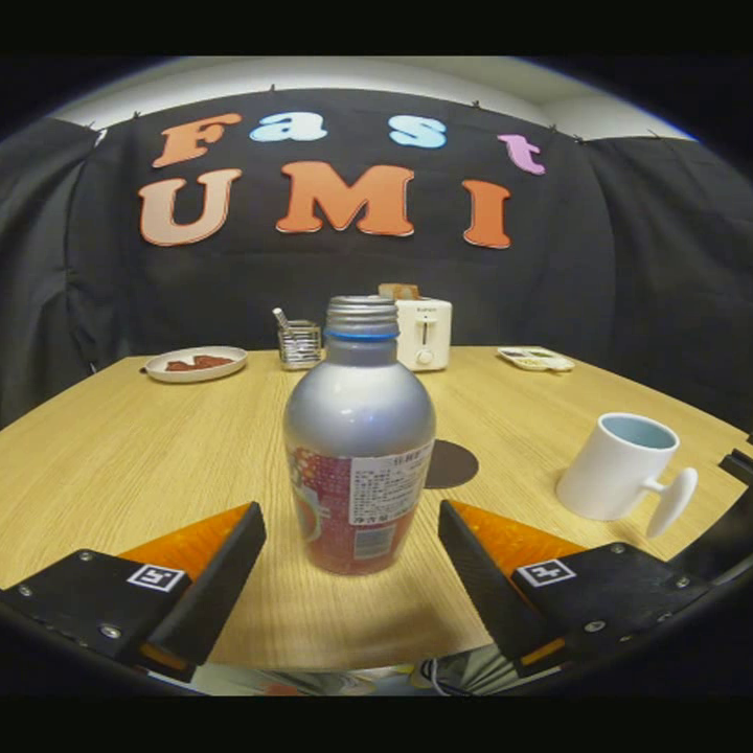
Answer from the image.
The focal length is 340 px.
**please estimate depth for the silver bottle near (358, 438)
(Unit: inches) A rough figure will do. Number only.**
5

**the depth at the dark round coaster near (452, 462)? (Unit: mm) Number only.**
272

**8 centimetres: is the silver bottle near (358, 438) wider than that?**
No.

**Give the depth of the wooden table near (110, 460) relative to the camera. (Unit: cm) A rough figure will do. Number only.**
27

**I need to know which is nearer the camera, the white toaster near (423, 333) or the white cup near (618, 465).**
white cup

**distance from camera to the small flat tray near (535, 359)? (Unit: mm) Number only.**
587

